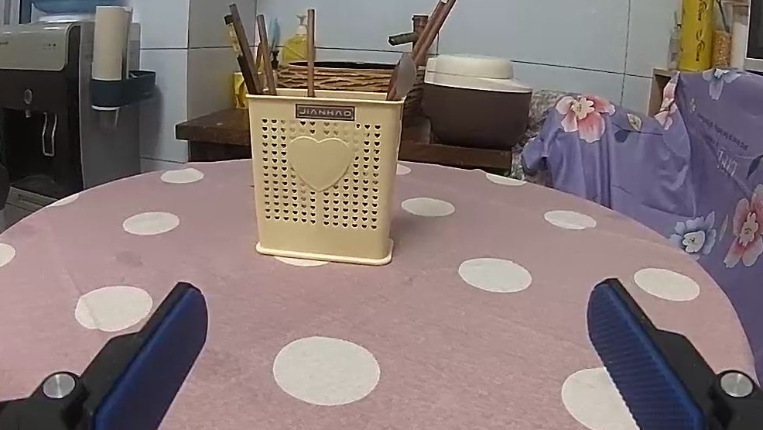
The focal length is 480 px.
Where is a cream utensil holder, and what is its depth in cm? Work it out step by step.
Pixel: (326, 153)
Opposite edges: (253, 169), (394, 180)
Size in pixels = √((394 − 253)² + (180 − 169)²) = 141 px
Actual size ≈ 13.0 cm
Distance = focal length × actual size / size in pixels = 480 × 13.0 / 141 = 44.3 cm
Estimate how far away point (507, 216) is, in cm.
59.0
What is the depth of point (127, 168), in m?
1.122
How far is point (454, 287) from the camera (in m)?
0.403
